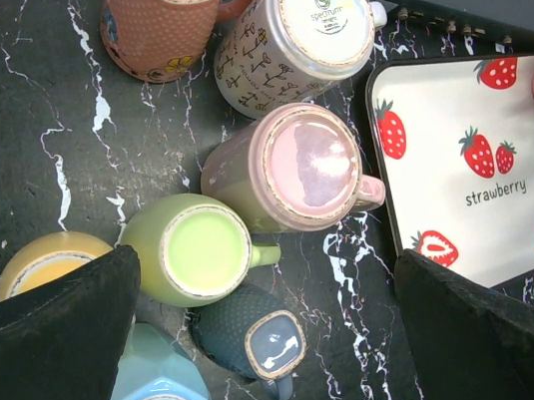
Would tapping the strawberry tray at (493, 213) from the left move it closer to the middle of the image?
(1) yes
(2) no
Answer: (2)
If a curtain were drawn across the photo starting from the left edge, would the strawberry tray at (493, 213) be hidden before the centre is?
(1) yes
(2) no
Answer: (2)
